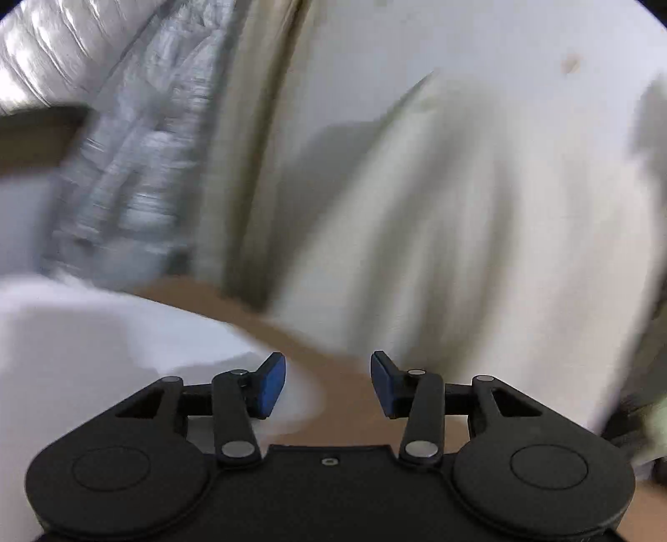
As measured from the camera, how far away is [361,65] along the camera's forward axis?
77.1 centimetres

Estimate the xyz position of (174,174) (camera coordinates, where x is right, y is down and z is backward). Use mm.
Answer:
(-371, -280, -649)

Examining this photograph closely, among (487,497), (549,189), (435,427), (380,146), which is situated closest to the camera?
(487,497)

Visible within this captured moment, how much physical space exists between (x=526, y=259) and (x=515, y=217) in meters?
0.07

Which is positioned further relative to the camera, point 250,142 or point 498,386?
point 250,142

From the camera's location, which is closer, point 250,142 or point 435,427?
point 435,427

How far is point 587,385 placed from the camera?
444 millimetres

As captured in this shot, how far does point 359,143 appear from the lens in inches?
33.33

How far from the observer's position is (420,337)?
1.809ft

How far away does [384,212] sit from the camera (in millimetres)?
558

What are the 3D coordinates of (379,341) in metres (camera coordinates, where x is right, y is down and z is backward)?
(0.097, 0.097, -0.600)

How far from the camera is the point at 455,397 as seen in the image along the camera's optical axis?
0.283 ft

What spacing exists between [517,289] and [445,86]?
415 millimetres

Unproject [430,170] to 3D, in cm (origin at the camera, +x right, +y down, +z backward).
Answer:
(18.0, -21.5, -50.8)

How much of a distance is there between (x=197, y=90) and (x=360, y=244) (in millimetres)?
520

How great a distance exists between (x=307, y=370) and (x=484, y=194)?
15.10 inches

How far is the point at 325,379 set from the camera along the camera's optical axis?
0.40m

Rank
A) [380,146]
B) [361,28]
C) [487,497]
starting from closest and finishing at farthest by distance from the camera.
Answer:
[487,497]
[380,146]
[361,28]

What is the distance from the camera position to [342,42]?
30.08 inches

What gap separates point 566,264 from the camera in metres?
0.42

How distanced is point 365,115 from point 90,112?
29.13 inches

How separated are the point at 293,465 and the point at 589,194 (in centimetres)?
61.8

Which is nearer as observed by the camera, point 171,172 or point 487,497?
point 487,497
